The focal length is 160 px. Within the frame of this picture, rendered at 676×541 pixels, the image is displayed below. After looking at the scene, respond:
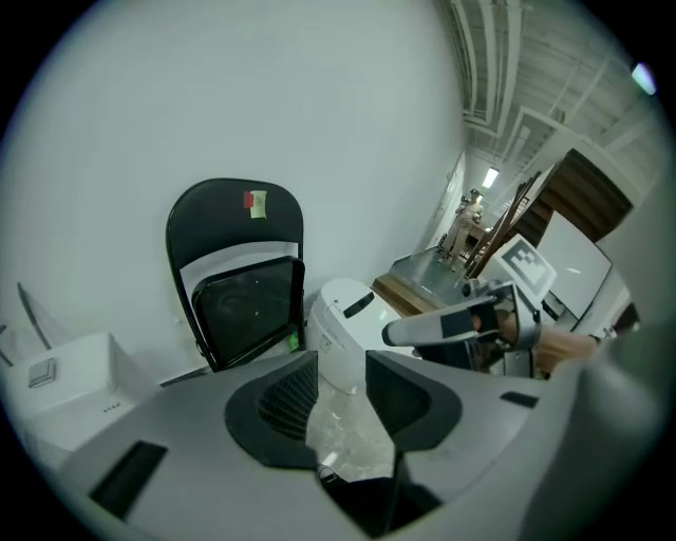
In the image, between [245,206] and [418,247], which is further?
[418,247]

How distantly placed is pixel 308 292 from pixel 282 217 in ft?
1.890

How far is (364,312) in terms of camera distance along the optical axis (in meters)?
0.811

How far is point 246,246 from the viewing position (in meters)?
0.530

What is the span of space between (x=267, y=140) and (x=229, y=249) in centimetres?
37.8

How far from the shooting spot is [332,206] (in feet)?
2.418

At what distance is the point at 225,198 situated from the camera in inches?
13.20

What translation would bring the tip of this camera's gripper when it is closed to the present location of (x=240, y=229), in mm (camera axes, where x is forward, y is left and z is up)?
(297, 297, 179)

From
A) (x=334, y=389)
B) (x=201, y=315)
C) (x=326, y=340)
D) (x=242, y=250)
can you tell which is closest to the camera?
(x=201, y=315)

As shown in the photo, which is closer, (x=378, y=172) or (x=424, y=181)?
(x=378, y=172)

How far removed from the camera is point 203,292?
35.7cm

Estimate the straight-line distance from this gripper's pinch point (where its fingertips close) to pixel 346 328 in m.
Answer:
0.604

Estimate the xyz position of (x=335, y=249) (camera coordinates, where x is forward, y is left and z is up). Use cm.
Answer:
(95.8, 3.4, 14.3)

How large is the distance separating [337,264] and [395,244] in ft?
3.144

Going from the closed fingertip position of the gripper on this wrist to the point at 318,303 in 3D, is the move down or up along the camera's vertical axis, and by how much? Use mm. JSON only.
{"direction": "down", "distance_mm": 102}

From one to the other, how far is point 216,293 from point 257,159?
418mm

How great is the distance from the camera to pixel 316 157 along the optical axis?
527 millimetres

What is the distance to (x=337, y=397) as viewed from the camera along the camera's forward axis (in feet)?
2.712

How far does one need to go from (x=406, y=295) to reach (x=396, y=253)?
0.538 metres

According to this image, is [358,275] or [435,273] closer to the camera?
[358,275]

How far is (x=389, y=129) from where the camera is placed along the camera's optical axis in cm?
67.7

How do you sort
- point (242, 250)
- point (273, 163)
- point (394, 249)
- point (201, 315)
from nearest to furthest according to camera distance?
point (201, 315) < point (273, 163) < point (242, 250) < point (394, 249)

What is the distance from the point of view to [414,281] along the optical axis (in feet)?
6.581

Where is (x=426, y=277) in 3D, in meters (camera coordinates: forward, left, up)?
(2.344, -1.339, -0.062)

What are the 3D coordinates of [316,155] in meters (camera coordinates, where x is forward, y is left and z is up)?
(0.521, 0.093, 0.445)

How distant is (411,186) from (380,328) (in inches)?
47.95

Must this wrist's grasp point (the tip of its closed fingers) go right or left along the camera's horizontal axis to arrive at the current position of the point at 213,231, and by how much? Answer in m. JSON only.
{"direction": "left", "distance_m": 0.338}
